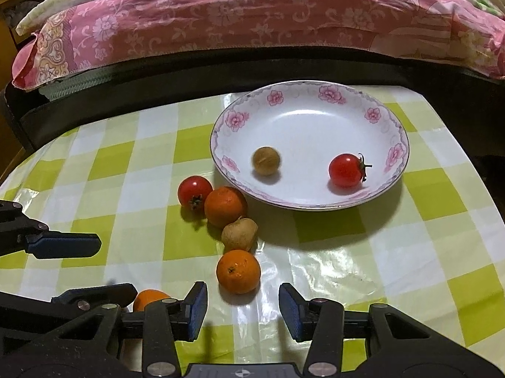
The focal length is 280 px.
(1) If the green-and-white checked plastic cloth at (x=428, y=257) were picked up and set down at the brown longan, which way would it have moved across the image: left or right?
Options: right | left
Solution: left
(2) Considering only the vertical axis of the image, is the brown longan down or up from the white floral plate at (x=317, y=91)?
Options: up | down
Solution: down
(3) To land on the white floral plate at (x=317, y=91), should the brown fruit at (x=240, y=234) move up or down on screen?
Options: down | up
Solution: up
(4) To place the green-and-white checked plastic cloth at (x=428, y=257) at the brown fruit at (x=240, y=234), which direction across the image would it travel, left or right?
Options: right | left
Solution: left
